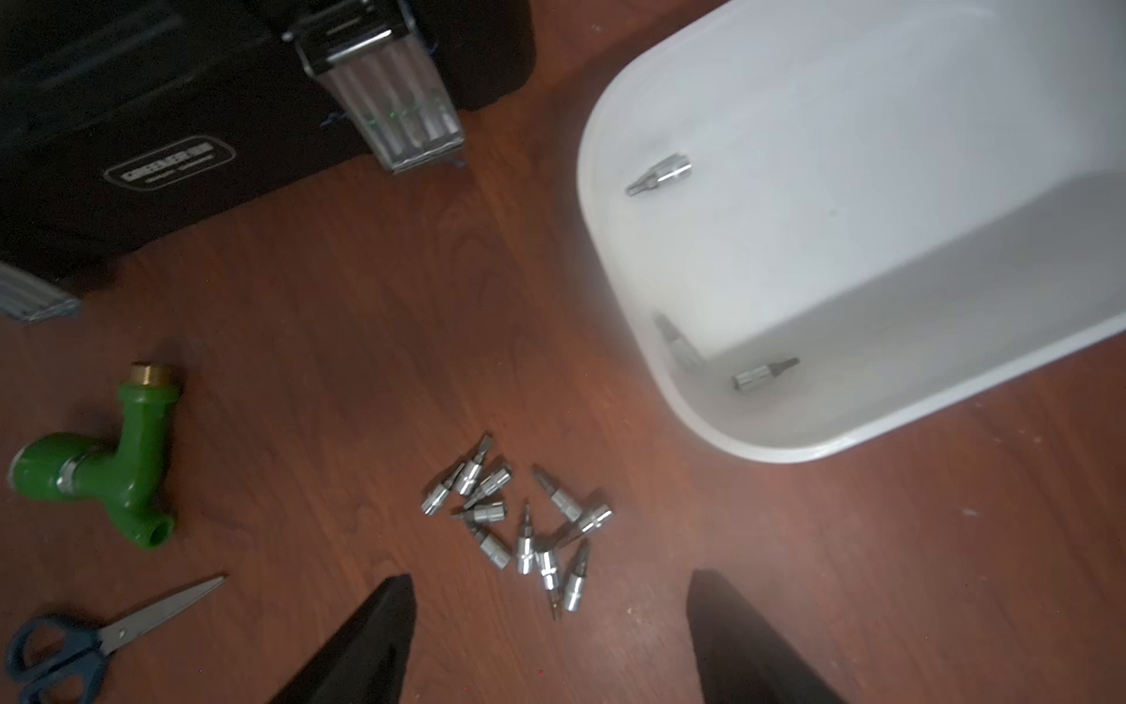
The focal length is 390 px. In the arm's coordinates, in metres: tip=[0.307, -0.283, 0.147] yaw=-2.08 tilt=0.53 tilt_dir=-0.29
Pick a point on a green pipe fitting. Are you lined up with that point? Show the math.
Green pipe fitting: pixel (122, 464)
Spot straight below the gripper: (585, 468)
Error right in the picture ≈ -0.284 m
Error up in the picture ≈ 0.000 m
Picture right, in the arm's axes = (cos(yaw), sin(yaw)) = (cos(-2.08), sin(-2.08)) = (-0.487, -0.873)
Picture up, in the arm's axes = (-sin(yaw), cos(yaw)) = (0.873, -0.487)
Move = error right × picture right + error up × picture up = -0.284 × (-0.487, -0.873) + 0.000 × (0.873, -0.487) = (0.138, 0.248) m
Goal = tip + move = (0.307, -0.283) + (0.138, 0.248) = (0.445, -0.035) m
Length of the move = √(0.138² + 0.248²) = 0.284 m
Lined up (within 0.02 m)? 0.284 ≥ 0.02, so no
